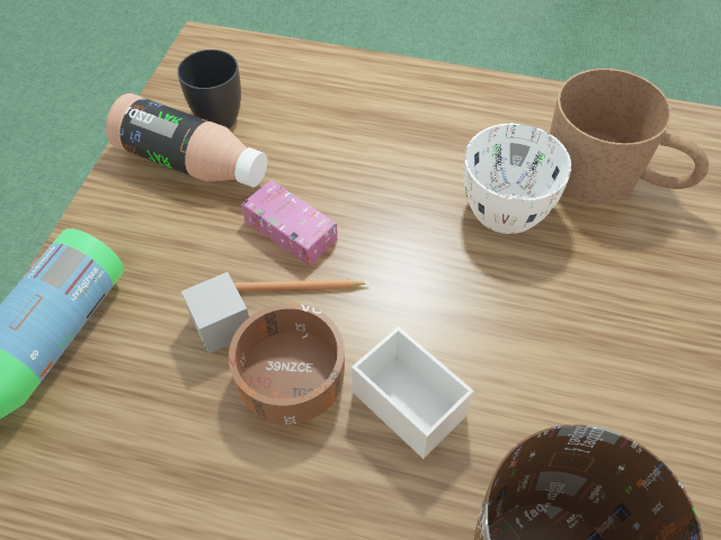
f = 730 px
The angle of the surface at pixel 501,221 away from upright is 14 degrees.
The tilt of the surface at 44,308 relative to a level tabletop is 32 degrees.
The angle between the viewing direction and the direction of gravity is 35 degrees.
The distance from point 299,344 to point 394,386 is 77mm.
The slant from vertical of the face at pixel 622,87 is 2 degrees.
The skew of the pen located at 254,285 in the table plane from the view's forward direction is 89 degrees.
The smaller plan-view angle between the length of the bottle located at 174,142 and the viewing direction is 63 degrees.
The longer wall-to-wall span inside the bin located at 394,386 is 64mm.
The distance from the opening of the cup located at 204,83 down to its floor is 55mm.
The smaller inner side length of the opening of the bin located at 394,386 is 40mm.
